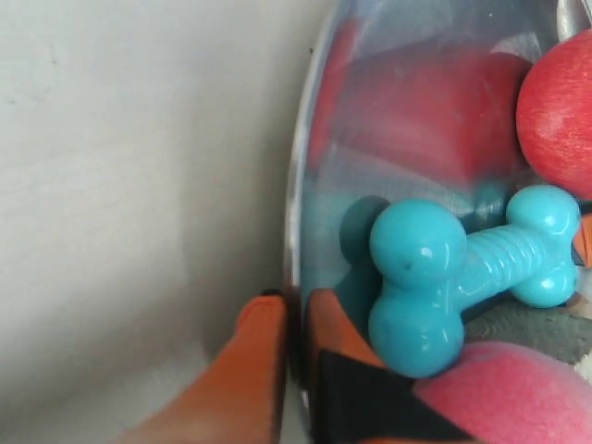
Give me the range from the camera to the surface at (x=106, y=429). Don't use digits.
twelve centimetres
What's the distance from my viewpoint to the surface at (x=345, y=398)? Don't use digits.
seven centimetres
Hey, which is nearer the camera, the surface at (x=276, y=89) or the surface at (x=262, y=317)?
the surface at (x=262, y=317)
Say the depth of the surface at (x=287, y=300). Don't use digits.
eleven centimetres
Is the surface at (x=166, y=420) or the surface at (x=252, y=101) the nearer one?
the surface at (x=166, y=420)
